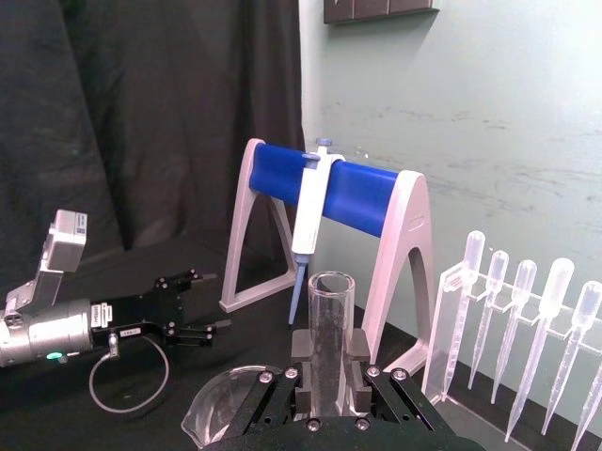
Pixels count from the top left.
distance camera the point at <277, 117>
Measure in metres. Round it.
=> approximately 0.92 metres
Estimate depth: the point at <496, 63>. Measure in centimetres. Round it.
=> approximately 63 centimetres
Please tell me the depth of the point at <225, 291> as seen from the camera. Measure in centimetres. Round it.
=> approximately 62 centimetres
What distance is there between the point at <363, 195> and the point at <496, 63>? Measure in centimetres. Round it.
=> approximately 43 centimetres
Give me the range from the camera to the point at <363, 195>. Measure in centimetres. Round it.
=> approximately 41 centimetres
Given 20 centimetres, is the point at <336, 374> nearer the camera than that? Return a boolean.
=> true
